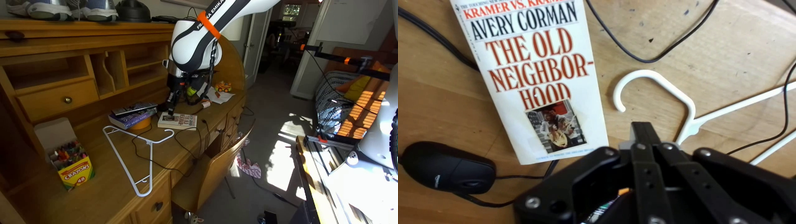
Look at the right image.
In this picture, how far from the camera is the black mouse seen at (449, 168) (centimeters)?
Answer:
roughly 26.3 cm
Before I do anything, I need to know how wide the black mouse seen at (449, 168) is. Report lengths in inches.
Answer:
roughly 2.1 in
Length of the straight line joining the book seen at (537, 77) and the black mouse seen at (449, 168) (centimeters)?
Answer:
roughly 15.5 cm
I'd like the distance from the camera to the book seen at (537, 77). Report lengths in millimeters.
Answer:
roughly 219 mm
